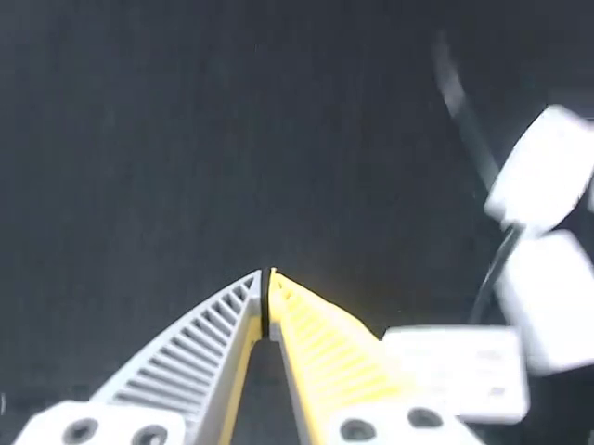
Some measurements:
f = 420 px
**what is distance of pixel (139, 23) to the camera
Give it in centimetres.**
I'd say 23.8 cm.

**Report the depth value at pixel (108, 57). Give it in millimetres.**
The depth is 232 mm.

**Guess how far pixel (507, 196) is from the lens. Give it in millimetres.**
Somewhere near 179 mm.

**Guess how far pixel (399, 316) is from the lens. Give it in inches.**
That's 7.1 in.

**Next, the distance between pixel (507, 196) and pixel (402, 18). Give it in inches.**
About 4.6 in apart.

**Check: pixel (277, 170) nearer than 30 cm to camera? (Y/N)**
Y.

